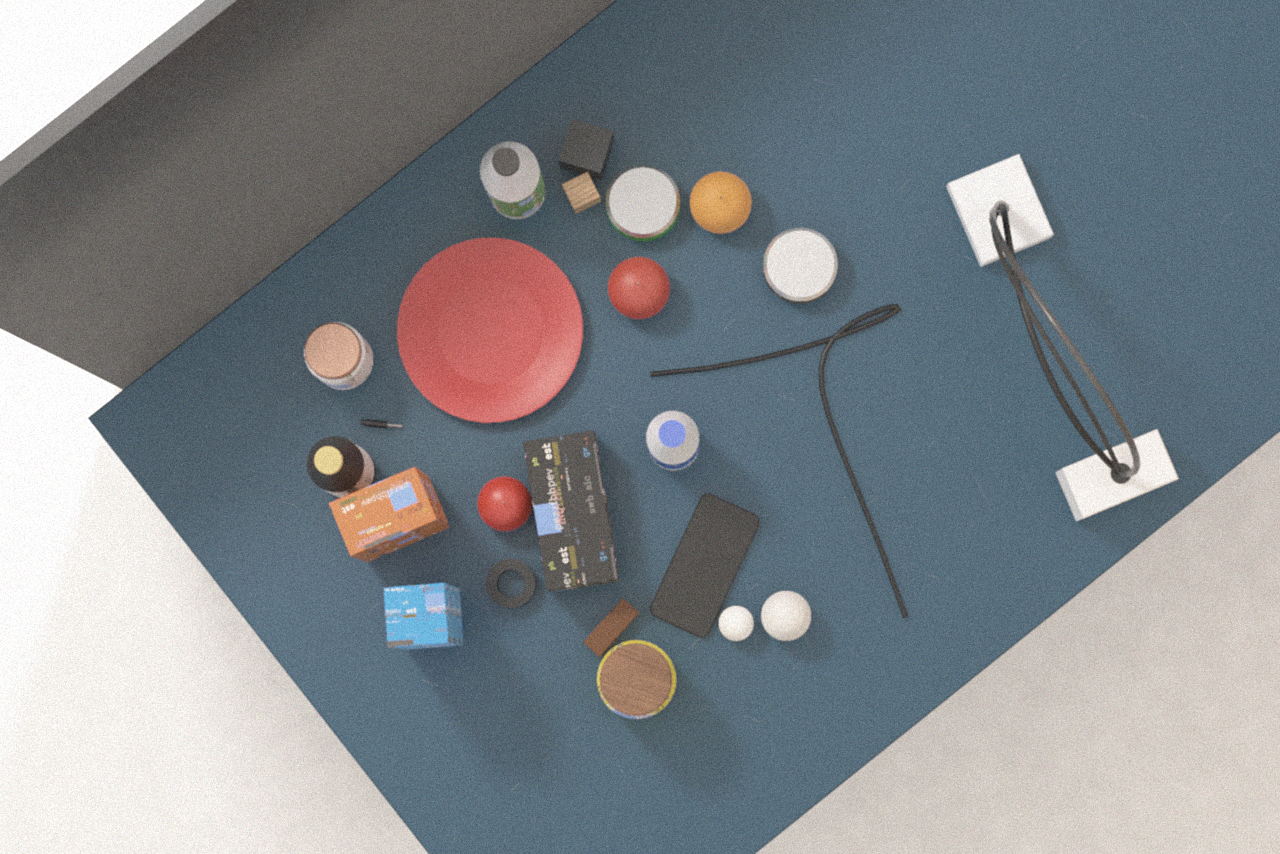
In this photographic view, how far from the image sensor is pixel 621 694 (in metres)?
3.30

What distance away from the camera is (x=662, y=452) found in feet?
10.88

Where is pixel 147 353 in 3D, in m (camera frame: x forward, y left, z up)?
(4.058, 0.668, 0.100)

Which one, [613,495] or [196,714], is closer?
[613,495]

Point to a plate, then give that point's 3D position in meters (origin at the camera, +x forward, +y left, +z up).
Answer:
[489,330], at (3.458, 0.174, 0.111)

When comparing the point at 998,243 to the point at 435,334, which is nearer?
the point at 998,243

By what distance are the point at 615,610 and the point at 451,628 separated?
222mm

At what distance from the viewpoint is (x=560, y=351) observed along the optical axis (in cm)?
344.5

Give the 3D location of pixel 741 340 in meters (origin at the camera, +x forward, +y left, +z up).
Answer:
(3.454, -0.117, 0.100)

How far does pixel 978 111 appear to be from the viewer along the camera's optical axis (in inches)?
136.64

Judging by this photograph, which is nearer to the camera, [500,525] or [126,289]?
[500,525]

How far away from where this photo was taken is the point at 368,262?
3471 millimetres

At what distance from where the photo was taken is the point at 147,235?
3522mm

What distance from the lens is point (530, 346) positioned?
136.02 inches

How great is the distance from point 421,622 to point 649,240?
0.54 m

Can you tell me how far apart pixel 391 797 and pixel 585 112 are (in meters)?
0.82

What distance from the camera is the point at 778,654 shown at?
11.230ft

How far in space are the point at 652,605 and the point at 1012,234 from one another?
1.942ft
